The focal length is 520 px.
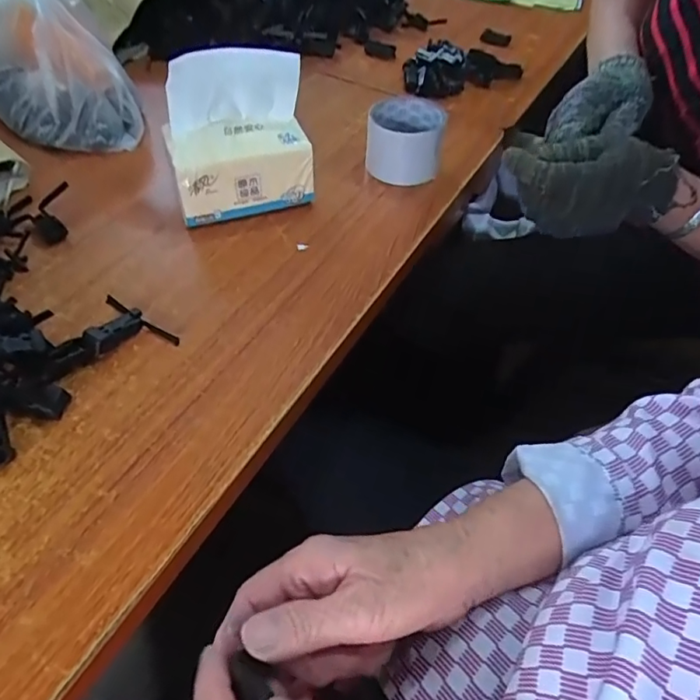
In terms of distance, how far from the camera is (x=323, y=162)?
60.8 cm

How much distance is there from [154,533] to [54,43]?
1.720ft

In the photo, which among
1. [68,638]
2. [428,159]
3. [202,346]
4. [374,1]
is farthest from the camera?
[374,1]

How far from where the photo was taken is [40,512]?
1.094ft

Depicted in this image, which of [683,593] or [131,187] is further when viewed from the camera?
[131,187]

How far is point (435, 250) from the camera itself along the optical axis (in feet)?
2.132

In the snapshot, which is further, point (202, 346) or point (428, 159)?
point (428, 159)

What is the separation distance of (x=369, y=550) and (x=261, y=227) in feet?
1.167

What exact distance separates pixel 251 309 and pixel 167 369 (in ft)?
0.295

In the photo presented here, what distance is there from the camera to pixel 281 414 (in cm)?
38.6

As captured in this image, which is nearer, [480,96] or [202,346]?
[202,346]

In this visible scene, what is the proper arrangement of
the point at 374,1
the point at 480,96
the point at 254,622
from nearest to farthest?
the point at 254,622 → the point at 480,96 → the point at 374,1

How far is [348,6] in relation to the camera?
83.1 cm

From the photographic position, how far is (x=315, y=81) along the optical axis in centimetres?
74.5

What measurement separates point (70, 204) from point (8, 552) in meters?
0.349

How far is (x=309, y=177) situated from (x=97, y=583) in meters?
0.394

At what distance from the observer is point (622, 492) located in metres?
0.297

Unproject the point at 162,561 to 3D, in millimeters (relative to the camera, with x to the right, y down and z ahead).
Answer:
(-116, 130, 319)

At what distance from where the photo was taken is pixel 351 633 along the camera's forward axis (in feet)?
0.799

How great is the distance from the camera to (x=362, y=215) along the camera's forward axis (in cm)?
53.3

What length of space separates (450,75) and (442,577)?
2.237ft

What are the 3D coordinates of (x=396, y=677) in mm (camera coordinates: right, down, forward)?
(25, 179, 284)

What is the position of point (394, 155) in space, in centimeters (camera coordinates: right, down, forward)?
(4.8, -21.0, 56.1)
